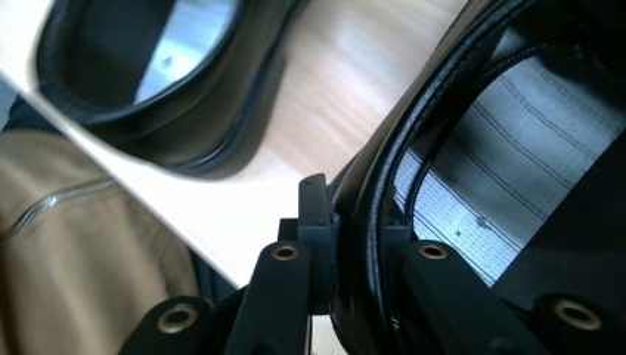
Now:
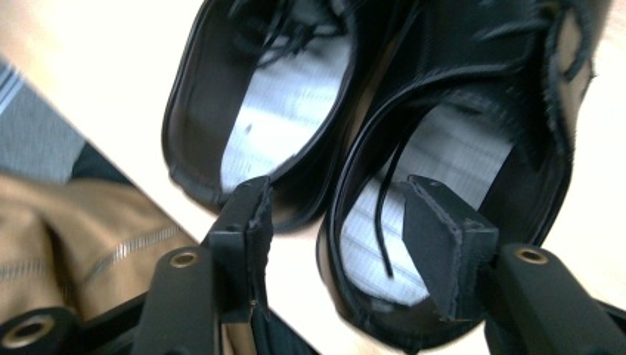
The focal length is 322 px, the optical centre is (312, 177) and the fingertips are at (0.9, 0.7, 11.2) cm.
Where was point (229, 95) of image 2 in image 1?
[144, 22]
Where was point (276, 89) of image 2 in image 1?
[202, 22]
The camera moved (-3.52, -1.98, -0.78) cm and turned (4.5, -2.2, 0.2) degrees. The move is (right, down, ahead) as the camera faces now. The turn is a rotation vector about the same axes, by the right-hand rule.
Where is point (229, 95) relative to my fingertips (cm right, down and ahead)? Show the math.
Same point in image 1: (144, 22)
Lens distortion: small
With the camera's turn undone = (144, 22) rotated by (-4.5, 2.2, -0.2) degrees = (164, 55)
Parallax in x = 164 - 229 = -65 px
Pixels from centre = 164 - 312 = -148 px
Depth = (focal length * move right - pixels from centre * move ahead) / parallax = (322 * (-3.52) - (-148) * (-0.78)) / (-65) = (-1133.44 - 115.44) / (-65) = -1248.88 / (-65) = 19.2 cm
Right of the camera = (x - centre x) * depth / focal length = (229 - 312) * 19.2 / 322 = -4.9 cm
Down from the camera = (y - centre y) * depth / focal length = (95 - 177) * 19.2 / 322 = -4.9 cm
Offset = (right, down, depth) - fingertips = (-4.9, -4.9, 19.2) - (0.9, 0.7, 11.2) = (-5.8, -5.6, 8.0) cm
Is that point where the fingertips would close? no
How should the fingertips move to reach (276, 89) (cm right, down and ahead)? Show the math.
Same point in image 1: (202, 22)
Lens distortion: small
With the camera's turn undone = (202, 22) rotated by (-4.5, 2.2, -0.2) degrees = (219, 54)
Parallax in x = 219 - 276 = -57 px
Pixels from centre = 219 - 312 = -93 px
Depth = (focal length * move right - pixels from centre * move ahead) / parallax = (322 * (-3.52) - (-93) * (-0.78)) / (-57) = (-1133.44 - 72.54) / (-57) = -1205.98 / (-57) = 21.2 cm
Right of the camera = (x - centre x) * depth / focal length = (276 - 312) * 21.2 / 322 = -2.4 cm
Down from the camera = (y - centre y) * depth / focal length = (89 - 177) * 21.2 / 322 = -5.8 cm
Offset = (right, down, depth) - fingertips = (-2.4, -5.8, 21.2) - (0.9, 0.7, 11.2) = (-3.3, -6.5, 10.0) cm
Is that point where the fingertips would close? no
